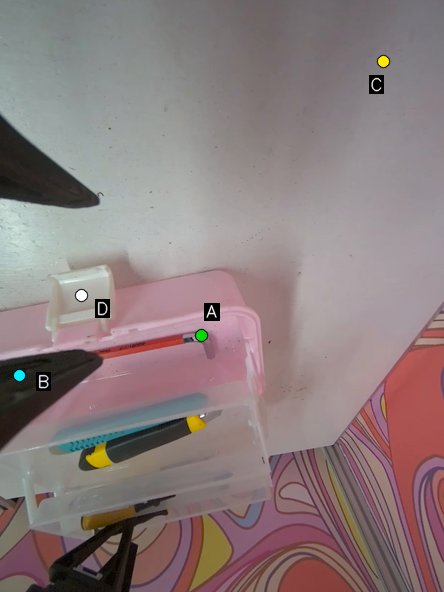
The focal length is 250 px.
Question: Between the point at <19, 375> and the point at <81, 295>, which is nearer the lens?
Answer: The point at <19, 375>, by the look of it.

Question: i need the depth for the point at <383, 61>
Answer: Roughly 0.163 metres.

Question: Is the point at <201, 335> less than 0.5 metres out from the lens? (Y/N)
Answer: Y

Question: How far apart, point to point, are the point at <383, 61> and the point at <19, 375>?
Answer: Just about 0.266 metres.

